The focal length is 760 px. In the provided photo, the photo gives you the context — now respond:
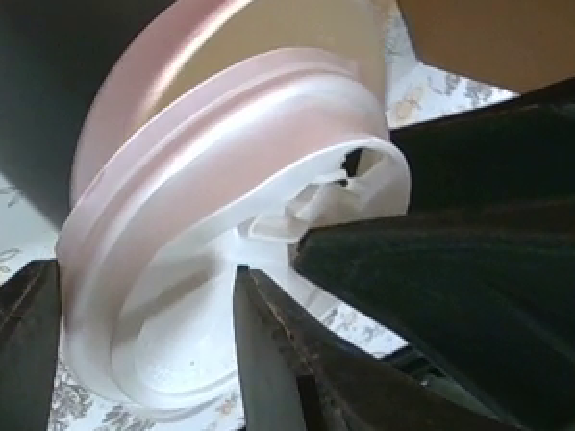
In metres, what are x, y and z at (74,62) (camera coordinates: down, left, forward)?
(-0.033, 0.046, 0.159)

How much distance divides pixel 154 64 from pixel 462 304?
0.08 metres

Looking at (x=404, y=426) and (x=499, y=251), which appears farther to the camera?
(x=499, y=251)

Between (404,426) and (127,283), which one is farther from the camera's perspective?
(127,283)

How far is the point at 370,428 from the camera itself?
73 mm

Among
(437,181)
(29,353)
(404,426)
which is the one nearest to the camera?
(404,426)

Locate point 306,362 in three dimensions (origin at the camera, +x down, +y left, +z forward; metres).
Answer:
(0.018, -0.002, 0.096)

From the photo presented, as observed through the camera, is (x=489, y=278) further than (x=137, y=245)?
Yes

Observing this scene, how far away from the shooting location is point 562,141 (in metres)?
0.18

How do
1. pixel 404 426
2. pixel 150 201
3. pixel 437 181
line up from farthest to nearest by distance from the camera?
1. pixel 437 181
2. pixel 150 201
3. pixel 404 426

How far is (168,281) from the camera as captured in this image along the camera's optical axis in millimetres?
144

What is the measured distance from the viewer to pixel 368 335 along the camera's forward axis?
0.48 m

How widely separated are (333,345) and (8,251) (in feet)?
0.63

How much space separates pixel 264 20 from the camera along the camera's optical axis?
0.507 feet

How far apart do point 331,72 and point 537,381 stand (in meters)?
0.08

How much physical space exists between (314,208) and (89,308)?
0.05 m

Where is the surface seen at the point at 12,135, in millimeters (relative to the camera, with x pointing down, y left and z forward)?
(-19, 65, 172)

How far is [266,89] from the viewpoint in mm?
140

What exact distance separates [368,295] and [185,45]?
68mm

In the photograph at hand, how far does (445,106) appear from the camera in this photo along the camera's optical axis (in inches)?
17.32

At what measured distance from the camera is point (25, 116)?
0.546ft

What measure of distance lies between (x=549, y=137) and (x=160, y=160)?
0.09 metres

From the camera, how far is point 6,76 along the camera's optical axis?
17.3cm
